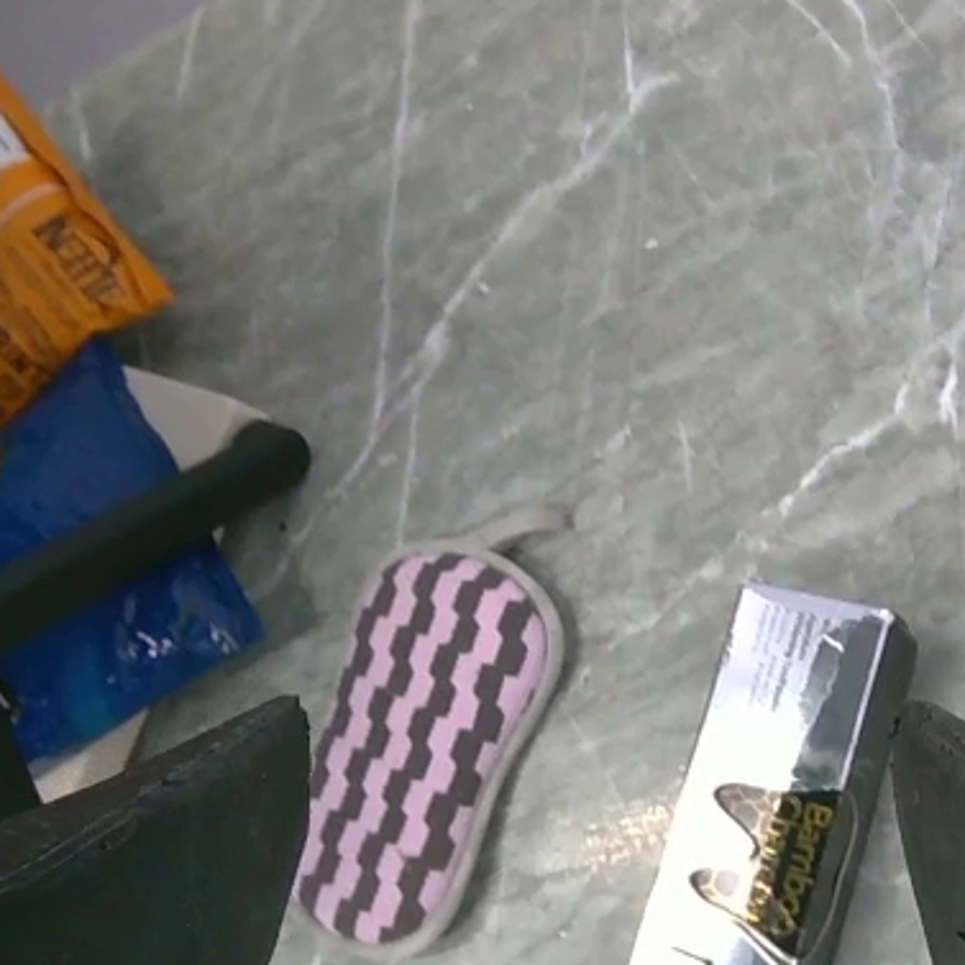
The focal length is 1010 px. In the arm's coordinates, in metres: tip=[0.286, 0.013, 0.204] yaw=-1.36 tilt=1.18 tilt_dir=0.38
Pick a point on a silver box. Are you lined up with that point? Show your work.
Silver box: pixel (751, 892)
Where the gripper would land if it went straight down: (833, 795)
Error right in the picture ~ -0.025 m
Error up in the picture ~ -0.026 m
Picture right, in the arm's axes = (cos(yaw), sin(yaw)) = (cos(-1.36), sin(-1.36)) = (0.209, -0.978)
Picture up, in the arm's axes = (-sin(yaw), cos(yaw)) = (0.978, 0.209)
Move = error right * picture right + error up * picture up = -0.025 * (0.209, -0.978) + (-0.026) * (0.978, 0.209) = (-0.031, 0.019) m
Target = tip + move = (0.286, 0.013) + (-0.031, 0.019) = (0.255, 0.032) m
Distance to move = sqrt((-0.031)**2 + 0.019**2) = 0.036 m
Lined up (within 0.02 m)? 0.036 >= 0.02, so no
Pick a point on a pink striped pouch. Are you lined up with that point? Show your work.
Pink striped pouch: pixel (428, 746)
Where the gripper would land if it went straight down: (833, 795)
Error right in the picture ~ -0.150 m
Error up in the picture ~ 0.023 m
Picture right, in the arm's axes = (cos(yaw), sin(yaw)) = (cos(-1.36), sin(-1.36)) = (0.209, -0.978)
Picture up, in the arm's axes = (-sin(yaw), cos(yaw)) = (0.978, 0.209)
Move = error right * picture right + error up * picture up = -0.150 * (0.209, -0.978) + 0.023 * (0.978, 0.209) = (-0.009, 0.152) m
Target = tip + move = (0.286, 0.013) + (-0.009, 0.152) = (0.277, 0.165) m
Distance to move = sqrt((-0.009)**2 + 0.152**2) = 0.152 m
Lined up (within 0.02 m)? 0.152 >= 0.02, so no
